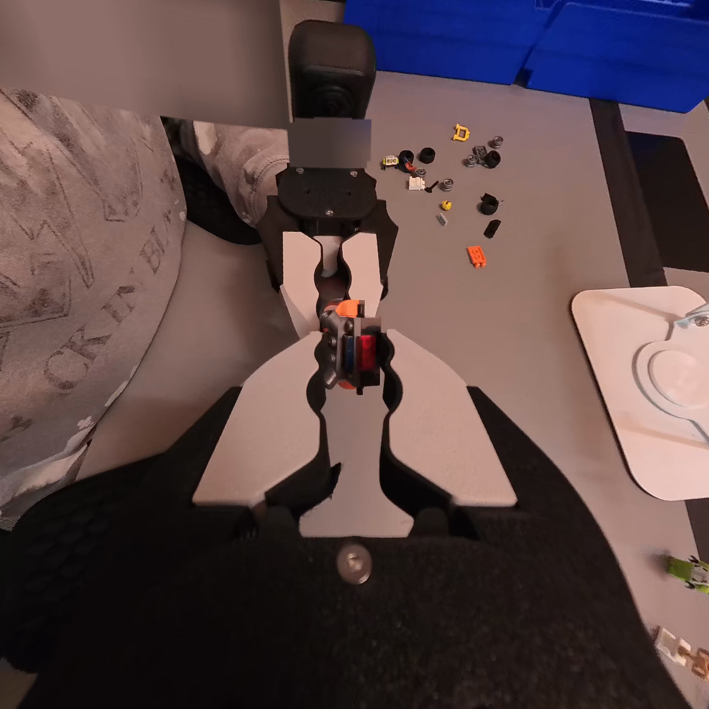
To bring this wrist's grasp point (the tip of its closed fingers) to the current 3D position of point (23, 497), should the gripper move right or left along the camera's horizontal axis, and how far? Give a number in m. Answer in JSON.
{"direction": "left", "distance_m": 0.291}

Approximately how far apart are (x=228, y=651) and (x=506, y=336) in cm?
35.4

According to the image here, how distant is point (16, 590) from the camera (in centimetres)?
22.2

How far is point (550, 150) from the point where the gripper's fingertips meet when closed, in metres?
0.509

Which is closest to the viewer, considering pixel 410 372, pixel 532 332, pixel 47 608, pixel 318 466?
pixel 318 466

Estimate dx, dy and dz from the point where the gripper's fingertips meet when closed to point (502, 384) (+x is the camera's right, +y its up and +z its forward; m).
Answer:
(0.156, -0.040, 0.171)

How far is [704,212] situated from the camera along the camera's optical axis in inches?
16.15

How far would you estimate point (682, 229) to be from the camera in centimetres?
39.8

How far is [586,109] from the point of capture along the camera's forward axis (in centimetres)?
47.7

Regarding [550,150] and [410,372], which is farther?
[550,150]

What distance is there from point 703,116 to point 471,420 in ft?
2.561

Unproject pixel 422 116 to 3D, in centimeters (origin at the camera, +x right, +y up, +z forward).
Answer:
(10.4, 36.5, 45.6)

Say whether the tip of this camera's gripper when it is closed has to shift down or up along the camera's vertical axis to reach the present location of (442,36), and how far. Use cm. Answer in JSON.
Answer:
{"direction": "up", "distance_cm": 45.9}

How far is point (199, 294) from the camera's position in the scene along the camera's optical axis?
338mm

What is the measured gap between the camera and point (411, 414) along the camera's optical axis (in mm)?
84

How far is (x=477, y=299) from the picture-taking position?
35.0 centimetres

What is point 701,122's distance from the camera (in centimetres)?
47.7

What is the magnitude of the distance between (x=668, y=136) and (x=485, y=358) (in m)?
0.503

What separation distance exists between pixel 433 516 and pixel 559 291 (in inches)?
15.47

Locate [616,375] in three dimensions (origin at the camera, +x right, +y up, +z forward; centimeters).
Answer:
(28.1, -2.2, 31.9)

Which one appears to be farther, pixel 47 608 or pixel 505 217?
pixel 505 217

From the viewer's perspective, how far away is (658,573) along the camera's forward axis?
261 mm

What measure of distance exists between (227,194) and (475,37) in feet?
1.432

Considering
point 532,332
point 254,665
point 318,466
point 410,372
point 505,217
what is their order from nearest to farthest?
point 254,665
point 318,466
point 410,372
point 532,332
point 505,217

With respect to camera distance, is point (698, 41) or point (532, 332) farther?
point (698, 41)

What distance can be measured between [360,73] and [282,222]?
0.311 feet

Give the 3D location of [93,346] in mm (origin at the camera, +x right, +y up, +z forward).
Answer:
(-211, 6, 240)
